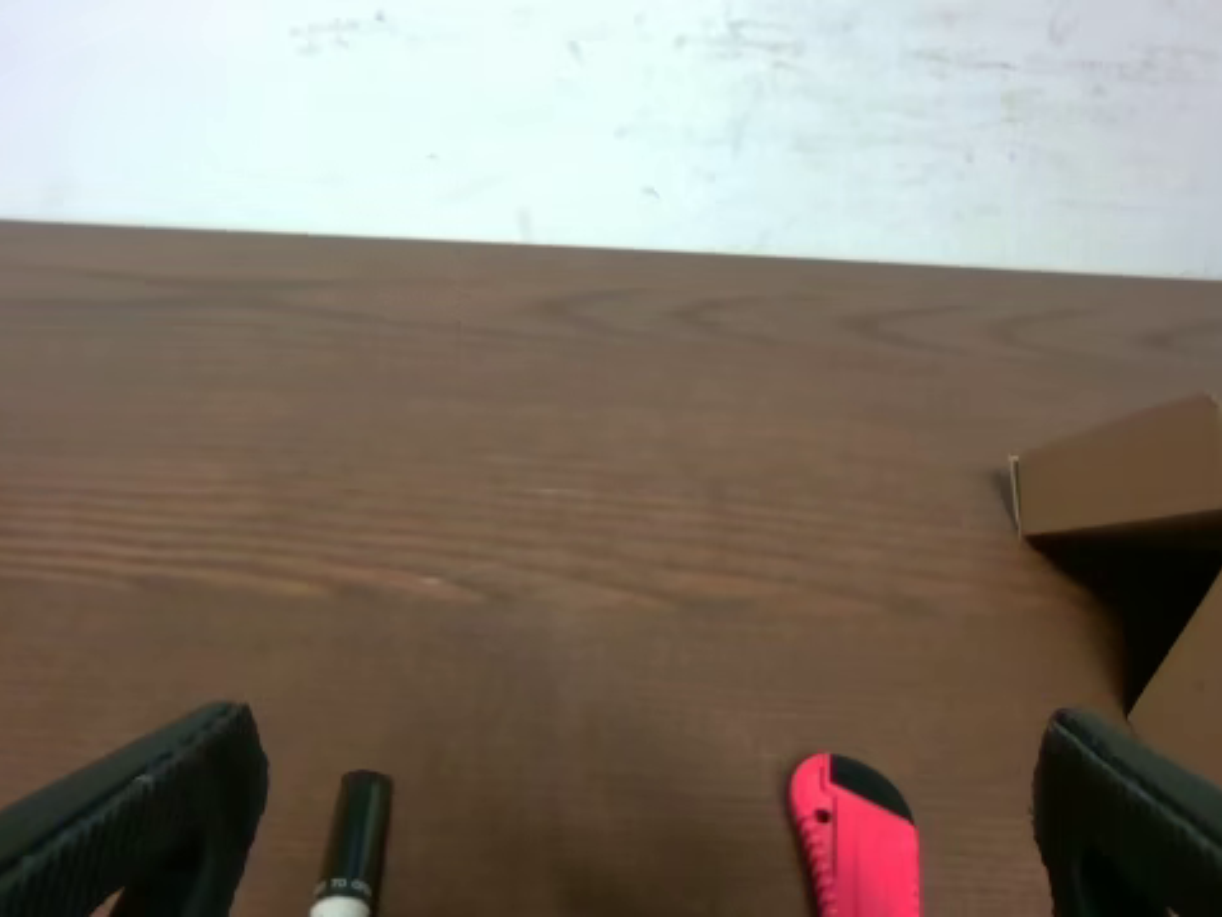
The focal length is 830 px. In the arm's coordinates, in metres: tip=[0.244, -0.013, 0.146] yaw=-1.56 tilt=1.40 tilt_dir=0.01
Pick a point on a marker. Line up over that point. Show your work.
Marker: pixel (355, 862)
Where the gripper would land: below the picture
Error right in the picture ≈ -0.069 m
Error up in the picture ≈ 0.060 m
Picture right, in the arm's axes = (cos(yaw), sin(yaw)) = (cos(-1.56), sin(-1.56)) = (0.011, -1.000)
Picture up, in the arm's axes = (-sin(yaw), cos(yaw)) = (1.000, 0.011)
Move = error right × picture right + error up × picture up = -0.069 × (0.011, -1.000) + 0.060 × (1.000, 0.011) = (0.059, 0.070) m
Goal = tip + move = (0.244, -0.013) + (0.059, 0.070) = (0.303, 0.057) m
Length of the move = √(0.059² + 0.070²) = 0.092 m
Lined up before the move (within 0.02 m)? 0.092 ≥ 0.02, so no
